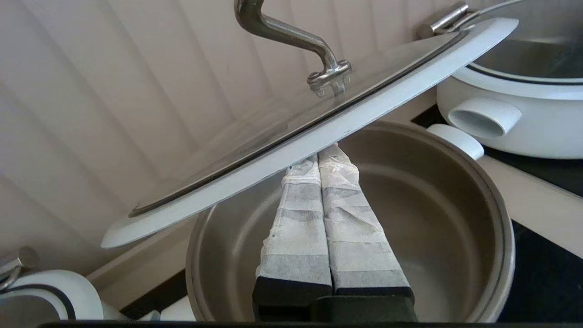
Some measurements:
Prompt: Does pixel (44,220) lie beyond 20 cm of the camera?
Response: yes

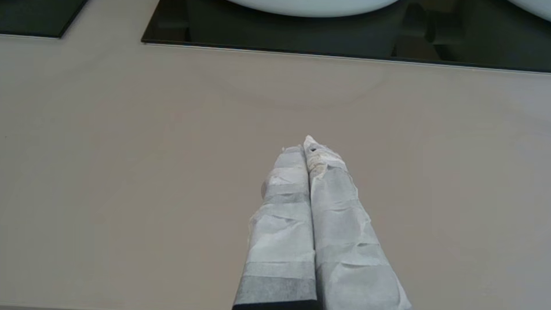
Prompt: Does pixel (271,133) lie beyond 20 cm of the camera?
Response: yes

